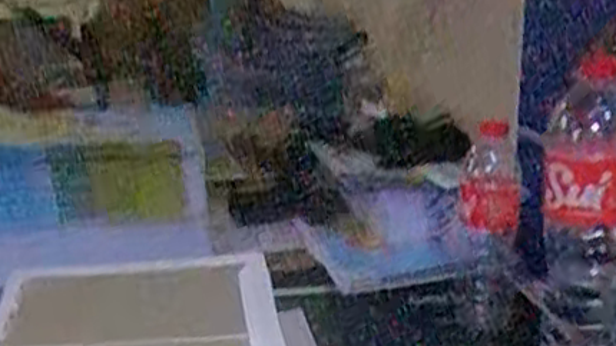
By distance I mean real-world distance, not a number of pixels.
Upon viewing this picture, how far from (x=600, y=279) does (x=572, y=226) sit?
7.1 cm

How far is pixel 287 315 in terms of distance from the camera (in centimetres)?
103.7

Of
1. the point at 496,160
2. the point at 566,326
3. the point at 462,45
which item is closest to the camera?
the point at 566,326

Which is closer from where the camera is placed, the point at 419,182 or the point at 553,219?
the point at 553,219

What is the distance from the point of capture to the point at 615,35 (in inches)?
32.02

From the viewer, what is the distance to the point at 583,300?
0.803m

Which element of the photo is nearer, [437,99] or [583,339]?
[583,339]

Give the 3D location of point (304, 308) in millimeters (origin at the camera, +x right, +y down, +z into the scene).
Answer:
(-4, 157, 1076)

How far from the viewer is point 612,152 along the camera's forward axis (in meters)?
0.754

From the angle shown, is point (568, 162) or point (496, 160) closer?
point (568, 162)

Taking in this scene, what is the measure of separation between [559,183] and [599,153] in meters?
0.040

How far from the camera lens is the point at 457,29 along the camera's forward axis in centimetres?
106.6

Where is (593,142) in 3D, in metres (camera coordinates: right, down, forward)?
(0.233, -0.025, 0.751)

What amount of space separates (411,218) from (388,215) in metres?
0.044

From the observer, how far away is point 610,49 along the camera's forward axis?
82.3 cm

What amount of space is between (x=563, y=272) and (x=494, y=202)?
214 mm

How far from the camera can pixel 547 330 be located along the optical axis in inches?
32.14

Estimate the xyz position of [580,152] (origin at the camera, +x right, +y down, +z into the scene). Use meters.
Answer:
(0.225, -0.017, 0.759)

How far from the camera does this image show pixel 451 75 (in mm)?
1130

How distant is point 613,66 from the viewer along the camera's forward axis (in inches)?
32.75

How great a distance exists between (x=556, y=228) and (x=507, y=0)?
1.246 feet

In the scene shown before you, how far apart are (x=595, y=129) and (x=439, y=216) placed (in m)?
0.414

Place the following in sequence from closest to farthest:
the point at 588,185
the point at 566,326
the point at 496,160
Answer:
the point at 588,185
the point at 566,326
the point at 496,160
